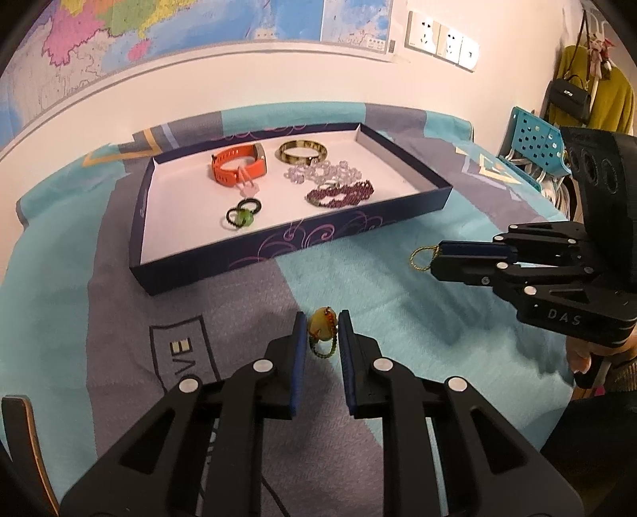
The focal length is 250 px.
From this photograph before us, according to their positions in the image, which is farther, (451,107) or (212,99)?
(451,107)

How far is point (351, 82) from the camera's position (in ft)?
1.157

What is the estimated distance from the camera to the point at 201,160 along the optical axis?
0.258 meters

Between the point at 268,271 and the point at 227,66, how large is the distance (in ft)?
1.034

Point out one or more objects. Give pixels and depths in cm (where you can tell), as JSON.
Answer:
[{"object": "yellow stone pendant", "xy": [321, 325], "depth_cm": 12.0}, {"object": "teal-and-grey cloth", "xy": [99, 318]}]

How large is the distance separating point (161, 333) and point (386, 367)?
0.450 feet

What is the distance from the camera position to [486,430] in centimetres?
4.6

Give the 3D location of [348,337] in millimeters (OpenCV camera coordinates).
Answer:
(11, 33, 96)

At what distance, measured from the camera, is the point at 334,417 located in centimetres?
11.1

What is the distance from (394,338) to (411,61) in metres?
0.506

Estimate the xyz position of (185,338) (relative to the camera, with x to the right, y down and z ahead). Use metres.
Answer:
(-0.085, 0.051, 0.130)

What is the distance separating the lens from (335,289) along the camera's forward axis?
16.8cm

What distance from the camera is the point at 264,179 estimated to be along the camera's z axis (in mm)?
247

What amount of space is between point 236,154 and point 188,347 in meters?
0.228

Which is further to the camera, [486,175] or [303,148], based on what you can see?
[486,175]

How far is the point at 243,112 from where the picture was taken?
31.0 cm

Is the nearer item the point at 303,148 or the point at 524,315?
the point at 524,315

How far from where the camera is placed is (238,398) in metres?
0.062
